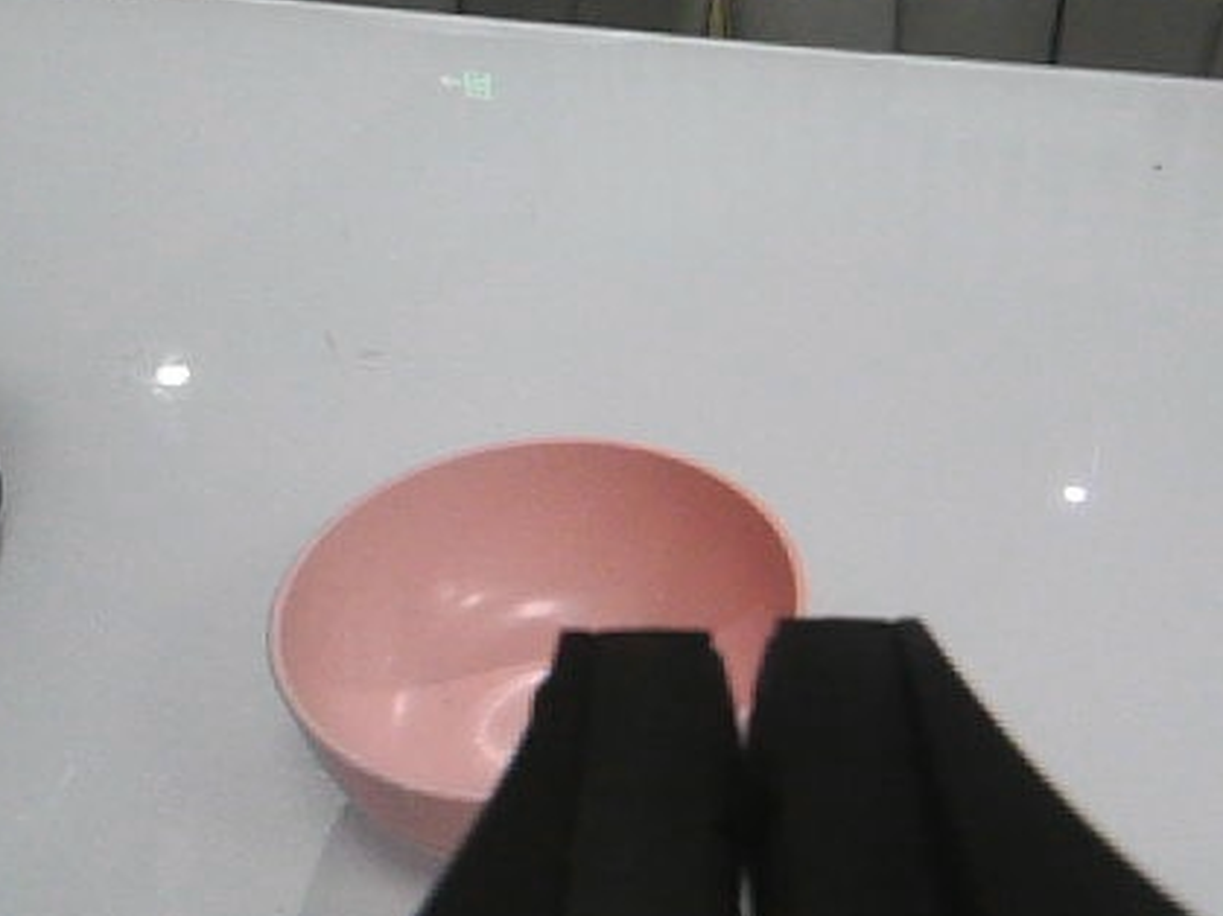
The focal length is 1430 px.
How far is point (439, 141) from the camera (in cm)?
76.2
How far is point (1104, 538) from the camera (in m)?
0.48
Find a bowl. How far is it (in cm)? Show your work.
Location: (415, 622)
Endpoints: (302, 722), (757, 504)
Span in pixels = √((757 − 302)² + (722 − 504)²) = 505 px
Actual span ≈ 13.3 cm
Depth = focal length × actual span / span in pixels = 1430 × 13.3 / 505 = 37.7 cm
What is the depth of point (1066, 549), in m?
0.48
